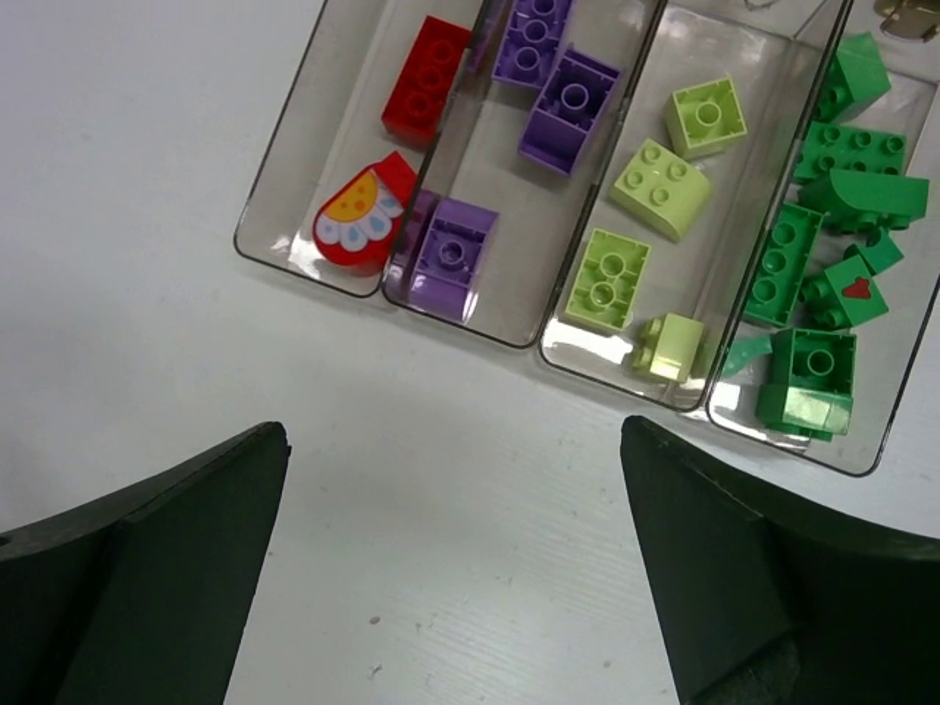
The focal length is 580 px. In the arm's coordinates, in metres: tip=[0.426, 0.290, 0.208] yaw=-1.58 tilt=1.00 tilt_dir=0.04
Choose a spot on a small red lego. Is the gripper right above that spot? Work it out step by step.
Small red lego: pixel (357, 223)
Spot straight below the gripper: (488, 430)
Gap right in the picture ≈ -0.065 m
Gap up in the picture ≈ 0.107 m
Picture right, in the arm's axes = (cos(yaw), sin(yaw)) = (cos(-1.58), sin(-1.58)) = (-0.009, -1.000)
Picture up, in the arm's axes = (-sin(yaw), cos(yaw)) = (1.000, -0.009)
Move = gap right × picture right + gap up × picture up = -0.065 × (-0.009, -1.000) + 0.107 × (1.000, -0.009) = (0.108, 0.064) m
Goal = tip + move = (0.426, 0.290) + (0.108, 0.064) = (0.534, 0.354) m
Distance to move = √(0.108² + 0.064²) = 0.126 m
Lined up (within 0.02 m)? 0.126 ≥ 0.02, so no
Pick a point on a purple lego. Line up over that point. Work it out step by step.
Purple lego: pixel (576, 94)
Spot straight below the gripper: (488, 430)
Gap right in the picture ≈ 0.048 m
Gap up in the picture ≈ 0.167 m
Picture right, in the arm's axes = (cos(yaw), sin(yaw)) = (cos(-1.58), sin(-1.58)) = (-0.009, -1.000)
Picture up, in the arm's axes = (-sin(yaw), cos(yaw)) = (1.000, -0.009)
Move = gap right × picture right + gap up × picture up = 0.048 × (-0.009, -1.000) + 0.167 × (1.000, -0.009) = (0.167, -0.050) m
Goal = tip + move = (0.426, 0.290) + (0.167, -0.050) = (0.593, 0.240) m
Distance to move = √(0.167² + (-0.050)²) = 0.174 m
Lined up before moving (within 0.02 m)? 0.174 ≥ 0.02, so no
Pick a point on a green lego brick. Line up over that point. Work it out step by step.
Green lego brick: pixel (661, 187)
Spot straight below the gripper: (488, 430)
Gap right in the picture ≈ 0.092 m
Gap up in the picture ≈ 0.123 m
Picture right, in the arm's axes = (cos(yaw), sin(yaw)) = (cos(-1.58), sin(-1.58)) = (-0.009, -1.000)
Picture up, in the arm's axes = (-sin(yaw), cos(yaw)) = (1.000, -0.009)
Move = gap right × picture right + gap up × picture up = 0.092 × (-0.009, -1.000) + 0.123 × (1.000, -0.009) = (0.122, -0.093) m
Goal = tip + move = (0.426, 0.290) + (0.122, -0.093) = (0.548, 0.197) m
Distance to move = √(0.122² + (-0.093)²) = 0.153 m
Lined up before moving (within 0.02 m)? 0.153 ≥ 0.02, so no
